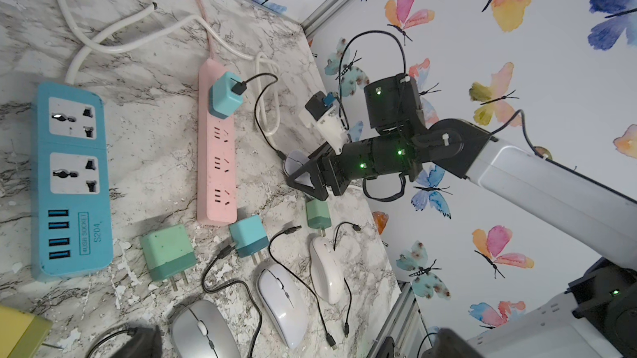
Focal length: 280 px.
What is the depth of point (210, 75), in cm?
39.8
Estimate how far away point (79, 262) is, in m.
0.221
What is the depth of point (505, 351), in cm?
34.8
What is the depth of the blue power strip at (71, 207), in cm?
23.4
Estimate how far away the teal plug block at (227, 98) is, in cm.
37.1
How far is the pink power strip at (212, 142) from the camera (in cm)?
37.3
